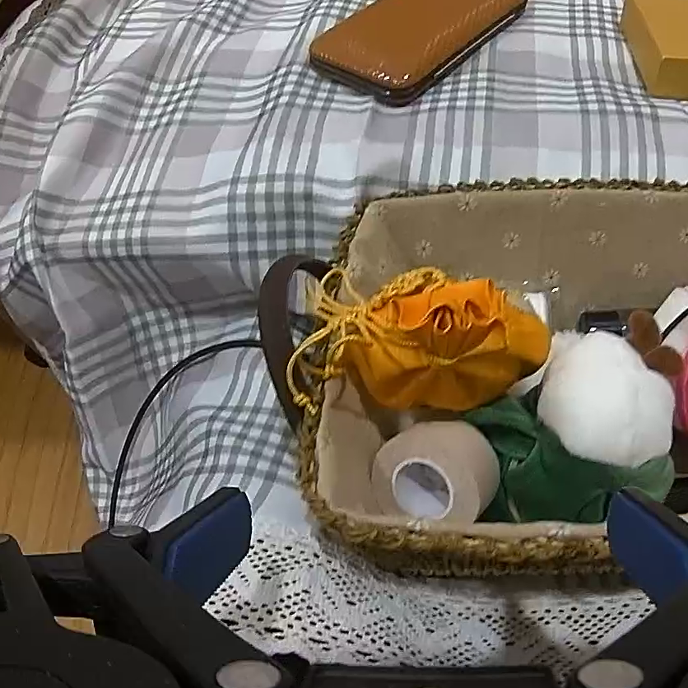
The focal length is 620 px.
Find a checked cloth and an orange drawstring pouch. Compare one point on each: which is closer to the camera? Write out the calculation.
Checked cloth: at (178, 145), depth ≈ 33.1 cm
Orange drawstring pouch: at (450, 343), depth ≈ 20.9 cm
Comparison: 20.9 < 33.1
Closer to the camera: orange drawstring pouch
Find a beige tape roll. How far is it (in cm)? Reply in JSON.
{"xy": [434, 470], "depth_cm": 23.7}
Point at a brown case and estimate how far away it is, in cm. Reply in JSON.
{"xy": [417, 35], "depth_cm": 33.9}
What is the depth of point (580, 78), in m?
0.34
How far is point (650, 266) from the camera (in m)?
0.32
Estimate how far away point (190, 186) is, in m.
0.32
